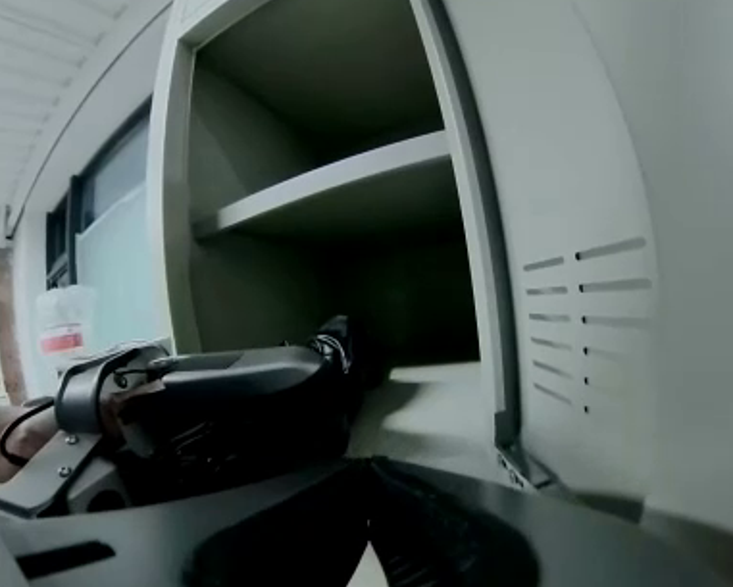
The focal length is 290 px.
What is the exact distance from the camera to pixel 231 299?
0.287 m

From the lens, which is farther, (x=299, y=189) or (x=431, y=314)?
(x=431, y=314)

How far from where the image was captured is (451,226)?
0.419 meters

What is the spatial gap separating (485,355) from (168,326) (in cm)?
24.3

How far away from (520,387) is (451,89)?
0.551ft

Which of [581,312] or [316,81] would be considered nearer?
[581,312]

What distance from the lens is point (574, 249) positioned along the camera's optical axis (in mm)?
82

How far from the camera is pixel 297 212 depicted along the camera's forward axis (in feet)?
0.884

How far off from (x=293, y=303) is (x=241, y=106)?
0.274 metres

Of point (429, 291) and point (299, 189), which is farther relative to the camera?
point (429, 291)

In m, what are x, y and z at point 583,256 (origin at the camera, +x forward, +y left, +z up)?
(0.078, -0.068, 0.012)

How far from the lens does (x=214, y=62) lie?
275mm

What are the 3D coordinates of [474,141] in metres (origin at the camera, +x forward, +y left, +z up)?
(0.144, -0.058, 0.084)

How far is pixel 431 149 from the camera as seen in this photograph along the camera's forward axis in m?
0.192

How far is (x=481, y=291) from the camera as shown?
139 millimetres

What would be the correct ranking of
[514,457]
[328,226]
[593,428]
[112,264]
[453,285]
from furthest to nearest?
1. [112,264]
2. [453,285]
3. [328,226]
4. [514,457]
5. [593,428]

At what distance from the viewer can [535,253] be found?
0.108 m

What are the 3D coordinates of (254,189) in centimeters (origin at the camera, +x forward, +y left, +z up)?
(35.0, 14.2, 13.3)

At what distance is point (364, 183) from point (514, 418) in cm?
19.1

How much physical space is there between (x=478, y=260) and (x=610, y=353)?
0.268ft

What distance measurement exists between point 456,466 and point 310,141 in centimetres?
56.0

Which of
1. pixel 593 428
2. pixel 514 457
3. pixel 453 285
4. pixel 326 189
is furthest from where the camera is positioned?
pixel 453 285

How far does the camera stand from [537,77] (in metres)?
0.080
